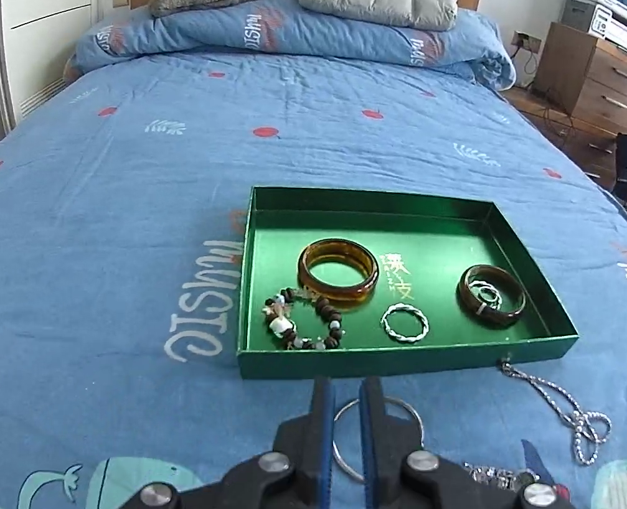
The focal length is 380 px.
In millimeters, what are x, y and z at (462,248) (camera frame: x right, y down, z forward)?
(170, -9, 415)

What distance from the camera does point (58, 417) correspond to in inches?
9.05

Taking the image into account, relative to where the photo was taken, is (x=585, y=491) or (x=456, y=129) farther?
(x=456, y=129)

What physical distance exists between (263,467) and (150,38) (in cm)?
134.7

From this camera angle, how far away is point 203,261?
36.5 cm

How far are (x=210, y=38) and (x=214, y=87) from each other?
434 mm

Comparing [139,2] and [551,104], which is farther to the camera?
[551,104]

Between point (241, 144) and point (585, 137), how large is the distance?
1676 millimetres

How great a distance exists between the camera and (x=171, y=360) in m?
0.279

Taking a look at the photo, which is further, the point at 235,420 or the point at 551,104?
the point at 551,104

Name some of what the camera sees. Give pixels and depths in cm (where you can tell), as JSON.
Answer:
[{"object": "dark bangle", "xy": [492, 295]}, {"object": "bead bracelet", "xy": [299, 322]}, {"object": "green tray", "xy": [402, 356], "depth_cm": 26.8}, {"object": "silver chain", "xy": [570, 415]}, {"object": "twisted silver ring", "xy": [405, 323]}, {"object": "thin silver bangle", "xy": [411, 412]}]

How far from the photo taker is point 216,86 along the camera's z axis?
81.0cm

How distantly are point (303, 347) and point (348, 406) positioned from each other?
58 millimetres

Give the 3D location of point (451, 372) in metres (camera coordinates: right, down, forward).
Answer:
(0.112, 0.096, 0.288)

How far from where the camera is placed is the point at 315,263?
371mm

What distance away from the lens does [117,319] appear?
30.4cm

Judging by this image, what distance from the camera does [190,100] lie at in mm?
733

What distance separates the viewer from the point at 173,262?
0.360m
